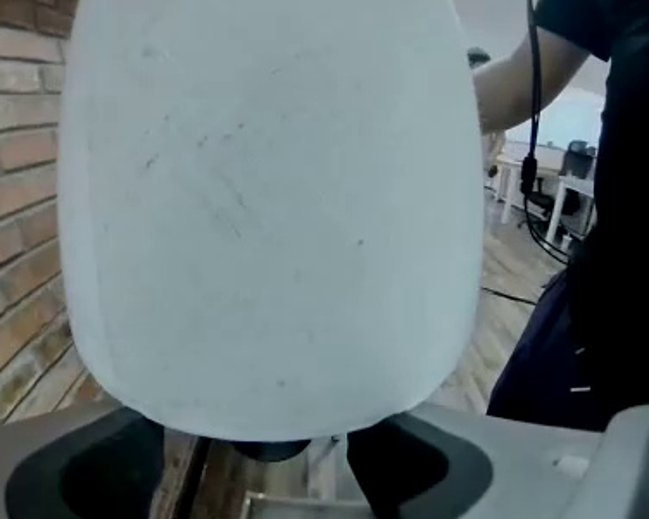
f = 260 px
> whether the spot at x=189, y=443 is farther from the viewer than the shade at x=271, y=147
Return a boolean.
true
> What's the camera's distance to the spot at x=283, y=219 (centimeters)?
The camera is 4.3 centimeters from the spot at x=283, y=219.
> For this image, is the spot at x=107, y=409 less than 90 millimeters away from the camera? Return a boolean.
true
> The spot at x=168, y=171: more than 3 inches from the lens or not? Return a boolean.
false
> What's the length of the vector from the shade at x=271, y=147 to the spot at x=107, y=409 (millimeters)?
roughly 78 millimeters
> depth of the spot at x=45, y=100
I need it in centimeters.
23.9 centimeters.
